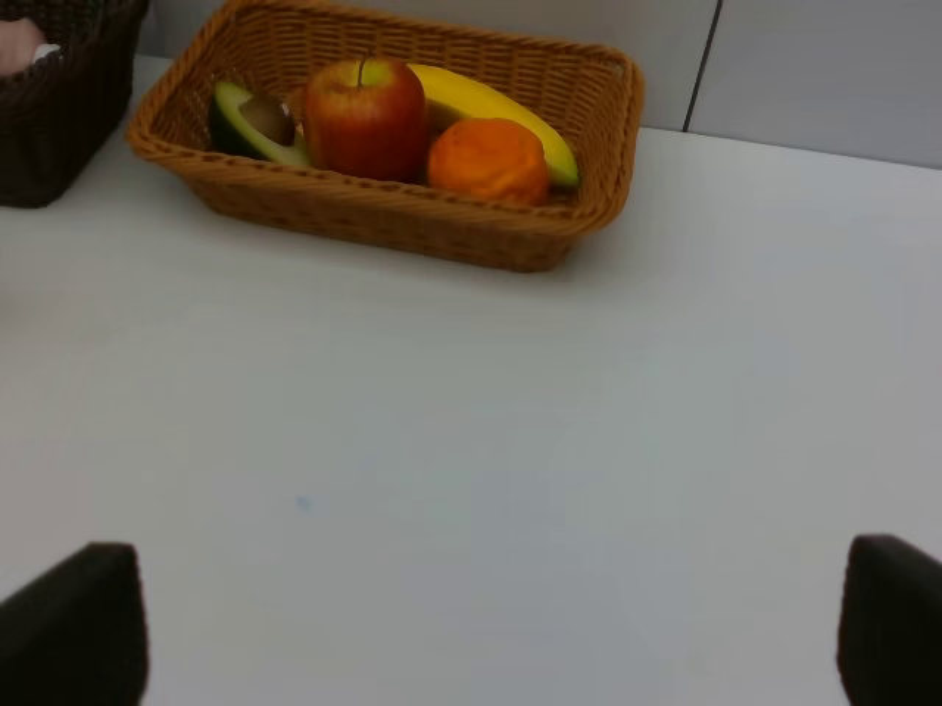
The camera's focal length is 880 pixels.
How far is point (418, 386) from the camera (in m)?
0.493
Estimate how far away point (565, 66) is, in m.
0.615
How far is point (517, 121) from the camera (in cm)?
57.9
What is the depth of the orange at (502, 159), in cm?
53.1
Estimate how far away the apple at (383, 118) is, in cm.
54.1
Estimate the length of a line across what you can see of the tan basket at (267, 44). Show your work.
Actual size ≈ 29.3 cm
Edges: (149, 94), (632, 170)
Size in the image = √((632 - 149)² + (170 - 94)²) = 489 px
